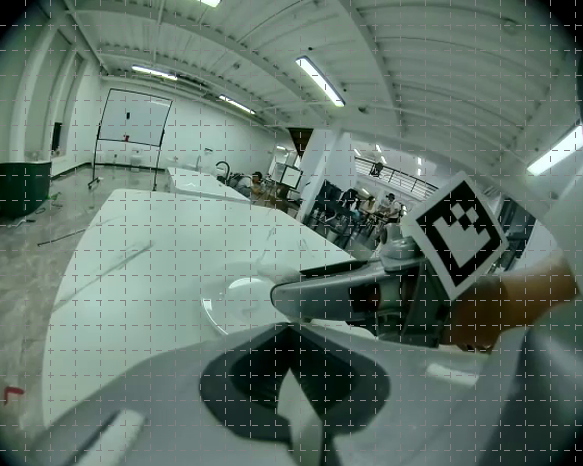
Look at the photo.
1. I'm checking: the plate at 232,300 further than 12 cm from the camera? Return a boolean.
True
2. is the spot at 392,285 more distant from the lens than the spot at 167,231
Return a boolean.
False
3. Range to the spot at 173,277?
Approximately 18.0 cm.
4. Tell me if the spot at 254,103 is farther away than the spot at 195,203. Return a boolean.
True
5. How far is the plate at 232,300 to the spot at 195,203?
Approximately 42.1 cm.
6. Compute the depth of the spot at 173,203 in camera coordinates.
Approximately 40.3 cm.
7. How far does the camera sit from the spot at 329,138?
Approximately 369.4 cm.
